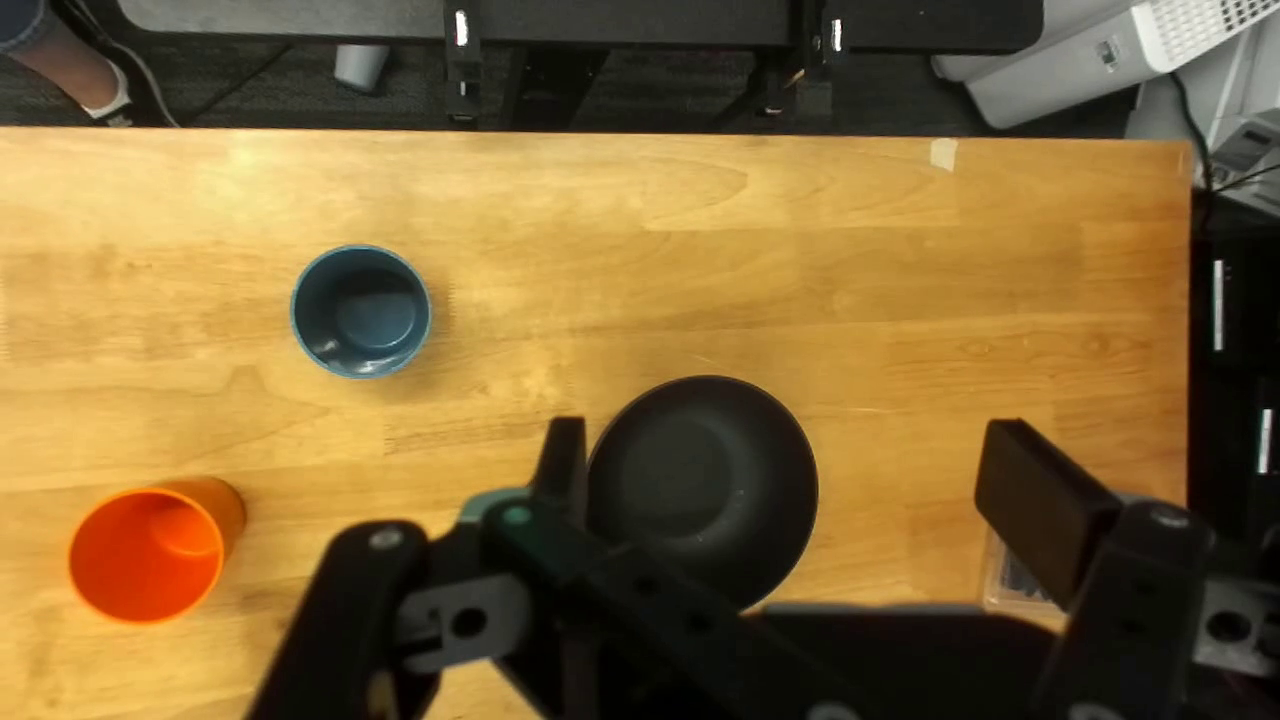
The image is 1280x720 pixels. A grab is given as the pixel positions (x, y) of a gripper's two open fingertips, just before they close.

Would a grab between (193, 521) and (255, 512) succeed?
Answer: Yes

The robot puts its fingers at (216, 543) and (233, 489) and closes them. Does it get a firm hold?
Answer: No

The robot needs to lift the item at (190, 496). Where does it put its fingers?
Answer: [[190, 539], [257, 490]]

